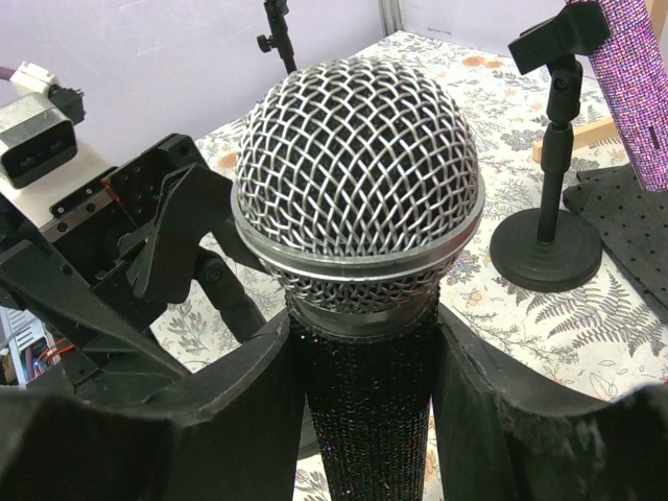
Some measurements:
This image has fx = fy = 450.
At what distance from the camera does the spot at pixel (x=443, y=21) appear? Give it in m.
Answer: around 0.869 m
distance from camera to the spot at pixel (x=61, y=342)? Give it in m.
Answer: around 0.523 m
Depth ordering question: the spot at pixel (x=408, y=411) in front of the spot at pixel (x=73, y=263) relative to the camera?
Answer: yep
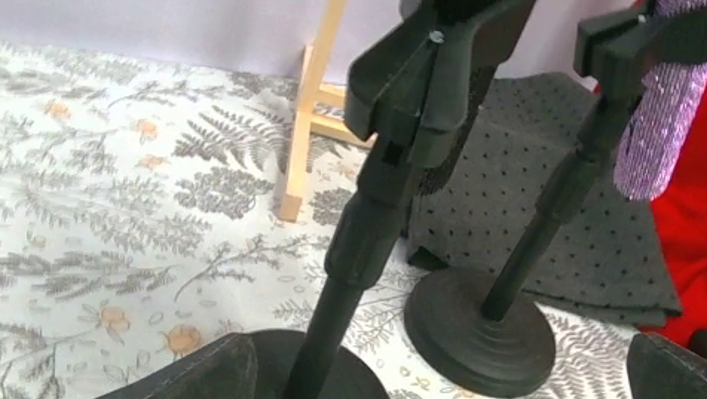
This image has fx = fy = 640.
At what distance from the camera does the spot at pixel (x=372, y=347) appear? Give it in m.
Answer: around 0.393 m
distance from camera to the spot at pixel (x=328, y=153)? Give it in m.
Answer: around 0.564 m
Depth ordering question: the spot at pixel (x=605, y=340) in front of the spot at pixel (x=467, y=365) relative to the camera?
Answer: nope
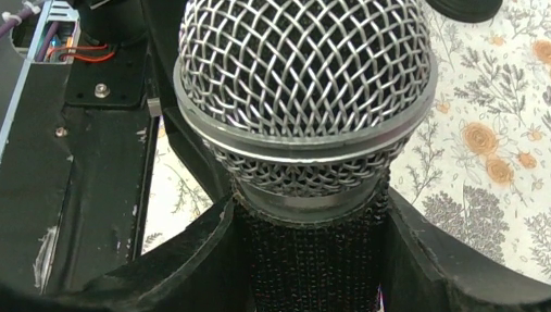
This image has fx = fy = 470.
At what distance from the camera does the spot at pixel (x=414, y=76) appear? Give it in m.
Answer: around 0.082 m
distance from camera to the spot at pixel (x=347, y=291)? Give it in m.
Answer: around 0.118 m
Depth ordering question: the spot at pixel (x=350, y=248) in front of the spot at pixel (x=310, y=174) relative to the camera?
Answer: nope
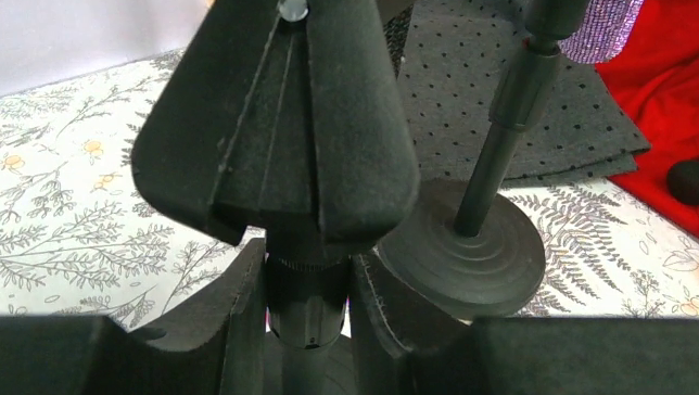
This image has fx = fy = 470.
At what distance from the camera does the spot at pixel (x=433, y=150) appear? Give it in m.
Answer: around 0.374 m
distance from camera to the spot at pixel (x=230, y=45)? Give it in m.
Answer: around 0.060 m
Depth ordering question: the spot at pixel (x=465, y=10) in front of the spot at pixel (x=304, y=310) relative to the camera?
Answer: nope
